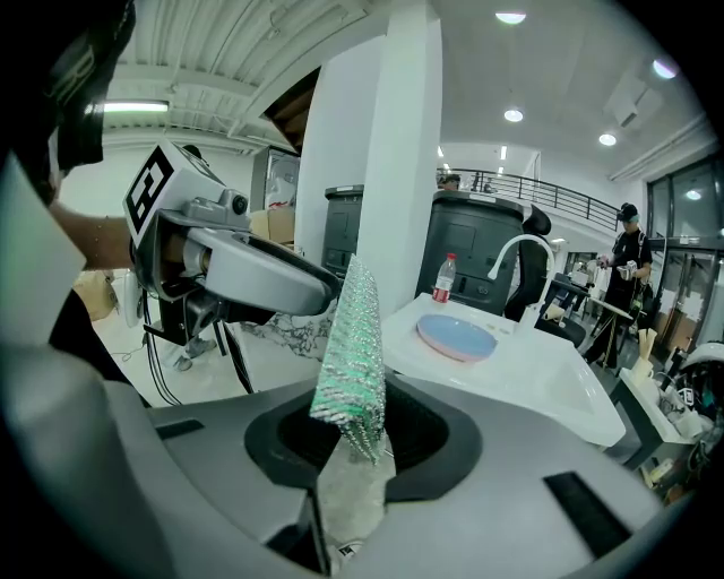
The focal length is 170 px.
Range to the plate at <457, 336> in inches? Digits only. 20.5
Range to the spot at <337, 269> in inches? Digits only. 49.5
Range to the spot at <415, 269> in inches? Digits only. 29.2
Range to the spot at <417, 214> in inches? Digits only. 23.4
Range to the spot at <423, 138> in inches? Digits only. 18.6
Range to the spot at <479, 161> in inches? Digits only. 165.2
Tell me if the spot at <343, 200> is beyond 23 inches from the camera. yes
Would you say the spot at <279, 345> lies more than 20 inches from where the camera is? yes
